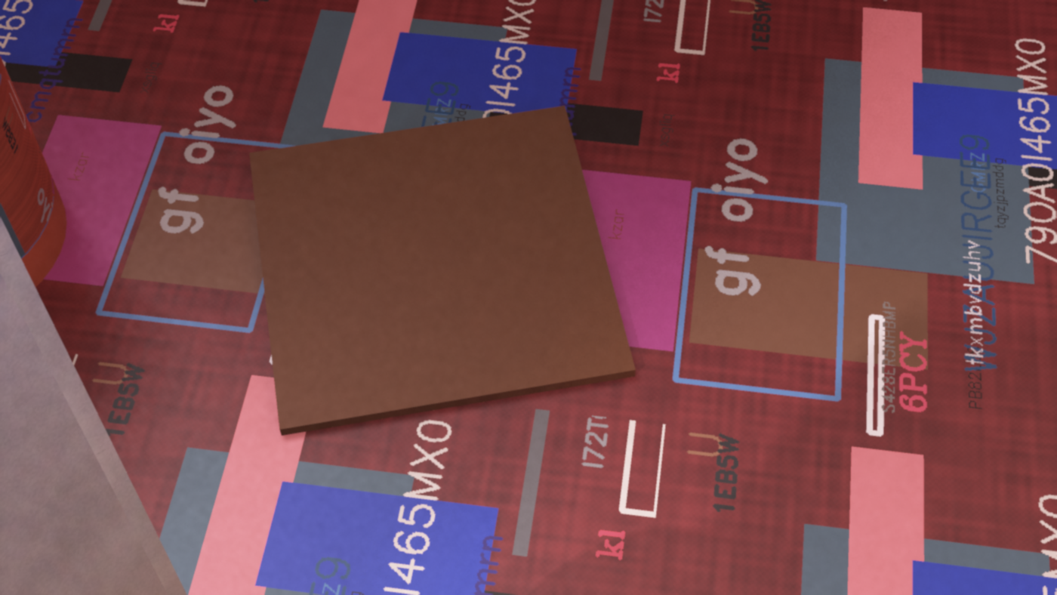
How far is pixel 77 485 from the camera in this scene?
12.05 inches

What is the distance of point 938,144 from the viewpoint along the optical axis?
1.595 feet

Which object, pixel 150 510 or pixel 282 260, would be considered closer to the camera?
pixel 150 510

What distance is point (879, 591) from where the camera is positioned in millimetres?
400

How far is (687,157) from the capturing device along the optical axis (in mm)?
484

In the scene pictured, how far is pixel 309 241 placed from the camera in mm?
463

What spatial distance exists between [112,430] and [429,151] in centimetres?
13.2

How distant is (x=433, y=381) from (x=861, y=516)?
0.125 m

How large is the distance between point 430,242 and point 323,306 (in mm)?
39

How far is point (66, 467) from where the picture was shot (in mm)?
299

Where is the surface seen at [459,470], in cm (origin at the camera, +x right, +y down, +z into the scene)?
(-1.9, 4.8, 42.2)

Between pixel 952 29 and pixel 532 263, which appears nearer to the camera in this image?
pixel 532 263

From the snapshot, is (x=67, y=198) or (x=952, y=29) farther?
(x=952, y=29)

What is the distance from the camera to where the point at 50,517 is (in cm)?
30.4

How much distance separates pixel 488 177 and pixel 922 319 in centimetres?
14.0

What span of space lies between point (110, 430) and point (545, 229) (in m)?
0.142

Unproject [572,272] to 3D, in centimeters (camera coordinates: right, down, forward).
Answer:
(1.3, -0.7, 45.5)

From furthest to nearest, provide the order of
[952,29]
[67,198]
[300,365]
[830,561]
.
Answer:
[952,29]
[67,198]
[300,365]
[830,561]

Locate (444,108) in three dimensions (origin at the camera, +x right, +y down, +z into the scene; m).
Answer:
(-0.028, -0.062, 0.497)

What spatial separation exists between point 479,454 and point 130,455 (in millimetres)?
98

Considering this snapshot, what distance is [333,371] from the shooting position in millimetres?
436

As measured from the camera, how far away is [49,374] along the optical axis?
0.916 ft

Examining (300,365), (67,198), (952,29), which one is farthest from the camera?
(952,29)
